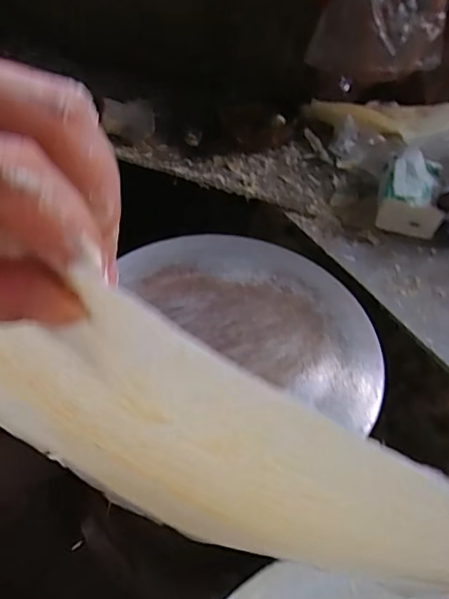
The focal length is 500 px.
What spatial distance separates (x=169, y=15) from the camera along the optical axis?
1311 millimetres

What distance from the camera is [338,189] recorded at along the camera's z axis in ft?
2.642

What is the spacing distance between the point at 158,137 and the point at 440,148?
0.466 m

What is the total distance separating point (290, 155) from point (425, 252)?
28.8 cm

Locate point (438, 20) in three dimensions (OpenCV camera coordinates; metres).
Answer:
(0.308, -0.401, 0.713)

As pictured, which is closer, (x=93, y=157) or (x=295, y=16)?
(x=93, y=157)

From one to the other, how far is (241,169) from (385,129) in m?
0.248

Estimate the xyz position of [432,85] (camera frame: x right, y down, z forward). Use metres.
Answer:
(0.402, -0.414, 0.964)

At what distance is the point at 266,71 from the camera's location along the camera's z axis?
1.240m

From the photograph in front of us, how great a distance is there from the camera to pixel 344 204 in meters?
0.784

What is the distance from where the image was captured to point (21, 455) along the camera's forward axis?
86.4cm

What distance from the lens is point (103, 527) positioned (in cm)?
94.1

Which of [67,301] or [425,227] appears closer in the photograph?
[67,301]

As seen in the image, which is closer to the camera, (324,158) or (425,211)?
(425,211)

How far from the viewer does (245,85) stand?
4.207ft

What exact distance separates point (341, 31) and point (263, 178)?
245 mm

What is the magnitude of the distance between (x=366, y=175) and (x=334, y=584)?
0.617 m

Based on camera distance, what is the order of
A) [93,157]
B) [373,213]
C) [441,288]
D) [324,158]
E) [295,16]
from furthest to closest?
[295,16], [324,158], [373,213], [441,288], [93,157]

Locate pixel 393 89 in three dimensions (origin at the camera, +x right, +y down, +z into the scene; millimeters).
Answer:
(334, -415, 982)

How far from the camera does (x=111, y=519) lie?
0.942 m

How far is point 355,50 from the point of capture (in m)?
0.758

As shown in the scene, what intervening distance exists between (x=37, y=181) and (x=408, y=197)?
2.218 feet

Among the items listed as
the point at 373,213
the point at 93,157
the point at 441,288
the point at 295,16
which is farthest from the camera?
the point at 295,16
